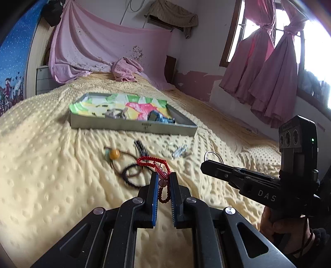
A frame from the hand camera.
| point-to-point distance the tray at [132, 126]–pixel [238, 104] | 1.115m |
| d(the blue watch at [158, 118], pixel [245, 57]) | 1.166m |
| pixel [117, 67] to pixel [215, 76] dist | 1.073m |
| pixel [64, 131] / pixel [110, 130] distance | 0.102m |
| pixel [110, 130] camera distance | 0.261m |
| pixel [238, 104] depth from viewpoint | 1.011m |
